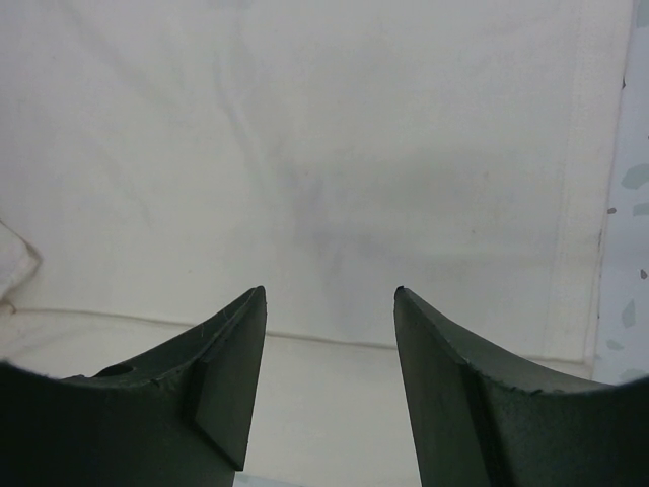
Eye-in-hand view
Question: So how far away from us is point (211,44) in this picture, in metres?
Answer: Close to 0.233 metres.

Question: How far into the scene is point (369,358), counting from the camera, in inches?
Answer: Looks like 10.0 inches.

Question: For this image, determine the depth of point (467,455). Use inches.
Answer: 2.8 inches, roughly.

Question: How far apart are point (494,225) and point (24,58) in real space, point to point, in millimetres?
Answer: Roughly 321 millimetres in a straight line.

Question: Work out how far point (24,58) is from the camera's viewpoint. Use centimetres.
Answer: Approximately 26.5 centimetres.

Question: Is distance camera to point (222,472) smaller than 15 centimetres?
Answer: yes

